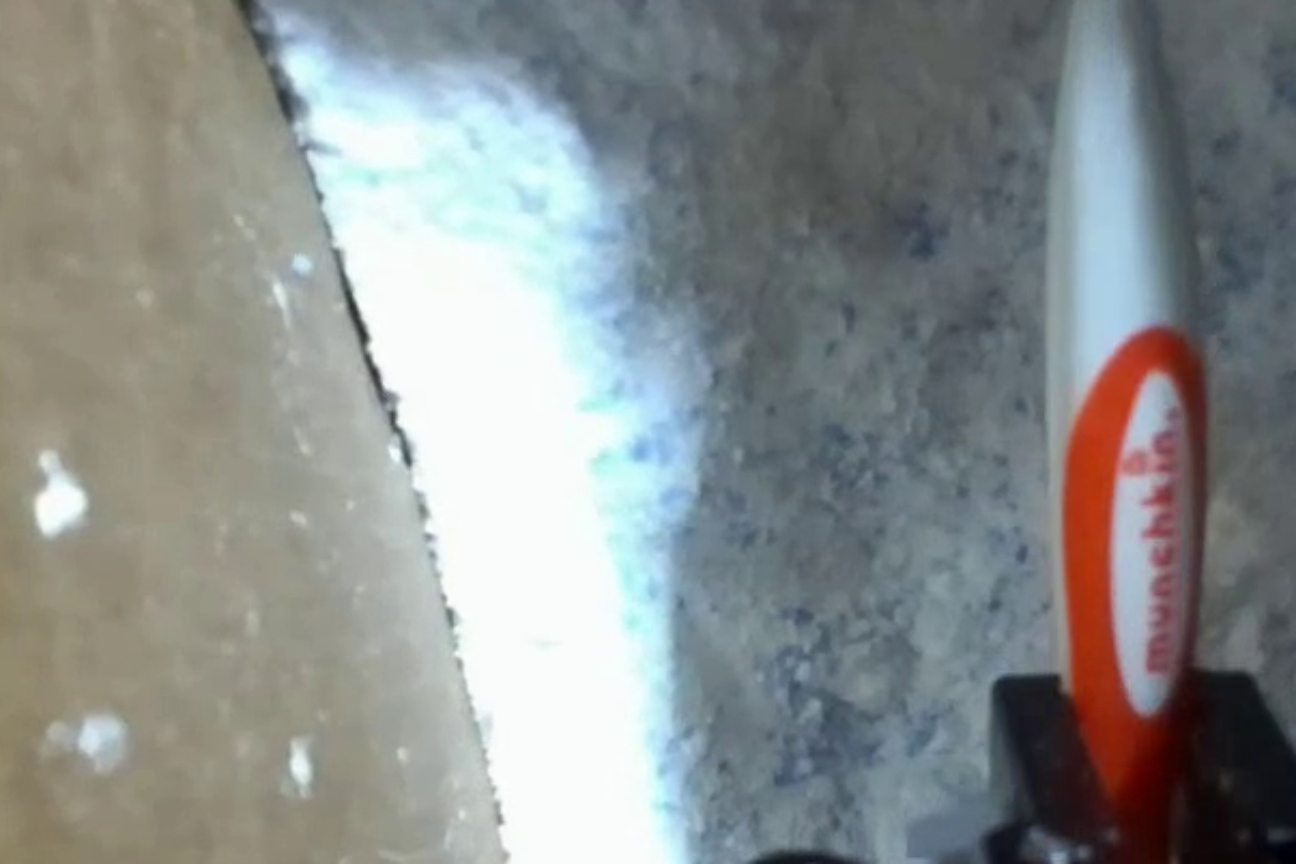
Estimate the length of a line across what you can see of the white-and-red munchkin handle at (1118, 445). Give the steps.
True size: about 1.4 cm
Edge pixels: (1052, 449), (1204, 441)
Size in the image = sqrt((1204 - 1052)^2 + (449 - 441)^2) = 152 px
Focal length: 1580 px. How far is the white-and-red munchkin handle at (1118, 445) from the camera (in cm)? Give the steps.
Distance from the camera = focal length * true size / size in the image = 1580 * 1.4 / 152 = 14.6 cm
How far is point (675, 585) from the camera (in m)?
0.208
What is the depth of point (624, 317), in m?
0.196
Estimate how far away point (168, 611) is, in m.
0.101
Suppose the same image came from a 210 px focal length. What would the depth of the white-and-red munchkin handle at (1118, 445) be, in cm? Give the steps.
Distance from the camera = focal length * true size / size in the image = 210 * 1.4 / 152 = 1.9 cm
